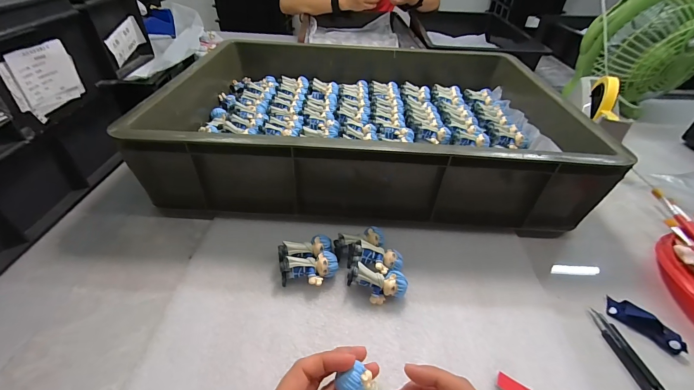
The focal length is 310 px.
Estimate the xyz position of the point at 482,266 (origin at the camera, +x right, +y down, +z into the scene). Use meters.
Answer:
(0.165, 0.087, 0.383)

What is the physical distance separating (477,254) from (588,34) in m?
0.612

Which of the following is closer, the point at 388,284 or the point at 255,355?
the point at 255,355

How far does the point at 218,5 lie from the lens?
6.305 ft

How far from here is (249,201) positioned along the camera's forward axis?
17.50 inches

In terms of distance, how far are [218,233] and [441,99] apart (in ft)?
1.570

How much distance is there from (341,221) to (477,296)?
190mm

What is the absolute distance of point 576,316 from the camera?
13.19 inches

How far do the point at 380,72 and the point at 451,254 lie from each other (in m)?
0.473

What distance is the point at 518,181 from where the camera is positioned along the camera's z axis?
14.84 inches

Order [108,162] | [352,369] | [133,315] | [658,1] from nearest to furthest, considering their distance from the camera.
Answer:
[352,369], [133,315], [108,162], [658,1]

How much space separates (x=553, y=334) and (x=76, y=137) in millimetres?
630

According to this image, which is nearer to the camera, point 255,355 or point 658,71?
point 255,355

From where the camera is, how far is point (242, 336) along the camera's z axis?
0.307m

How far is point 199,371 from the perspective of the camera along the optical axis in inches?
11.08

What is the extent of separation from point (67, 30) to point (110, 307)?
32.1cm

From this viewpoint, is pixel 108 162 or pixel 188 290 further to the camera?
pixel 108 162

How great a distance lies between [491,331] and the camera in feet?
1.040

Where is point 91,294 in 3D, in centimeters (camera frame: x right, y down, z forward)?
(-28.2, 11.0, 34.6)

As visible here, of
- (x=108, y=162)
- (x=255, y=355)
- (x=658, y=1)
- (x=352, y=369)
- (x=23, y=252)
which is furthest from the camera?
(x=658, y=1)

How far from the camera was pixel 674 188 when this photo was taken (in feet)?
1.619

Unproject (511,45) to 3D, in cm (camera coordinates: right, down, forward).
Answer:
(57.0, -51.9, 108.9)

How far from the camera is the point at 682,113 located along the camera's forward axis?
0.696 metres
